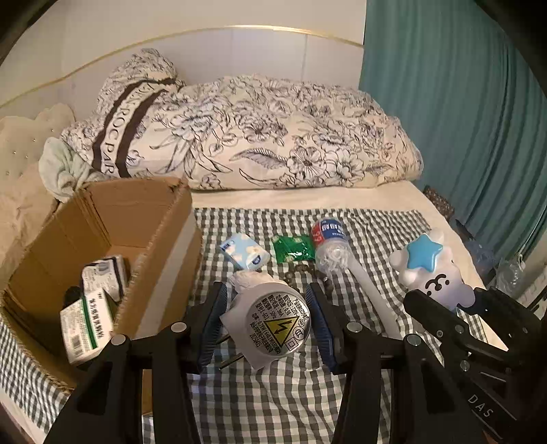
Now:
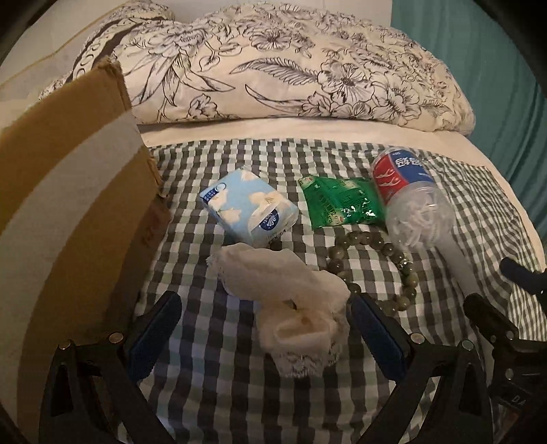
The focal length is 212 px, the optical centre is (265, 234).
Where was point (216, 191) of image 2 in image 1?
[229, 245]
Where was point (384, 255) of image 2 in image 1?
[315, 276]
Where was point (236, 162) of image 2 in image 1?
[236, 226]
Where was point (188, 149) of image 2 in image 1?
[205, 214]
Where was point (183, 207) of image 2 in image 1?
[208, 252]
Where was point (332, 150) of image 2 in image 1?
[292, 216]
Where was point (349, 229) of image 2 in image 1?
[296, 263]
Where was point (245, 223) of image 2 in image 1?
[244, 261]
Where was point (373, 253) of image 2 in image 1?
[308, 275]
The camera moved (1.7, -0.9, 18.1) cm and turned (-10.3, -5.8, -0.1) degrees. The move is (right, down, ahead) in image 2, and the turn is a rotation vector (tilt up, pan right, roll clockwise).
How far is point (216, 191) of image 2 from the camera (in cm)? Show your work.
Match in image 1: (229, 245)
Lens distortion: small
Corrected for the turn = (229, 245) rotated by (10.3, 5.8, 0.1) degrees = (251, 207)
Shift in x = 251 - 216 = 35 px
Pixels from centre = 251 - 265 = -14 px
Depth = (focal length * move right - pixels from centre * move ahead) / shift = (212 * 1.7 - (-14) * 18.1) / 35 = (360.4 - (-253.4)) / 35 = 613.8 / 35 = 17.5 cm
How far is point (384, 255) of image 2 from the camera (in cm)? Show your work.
Match in image 1: (315, 276)
Lens distortion: too large to triangulate
Depth ≈ 16.0 cm
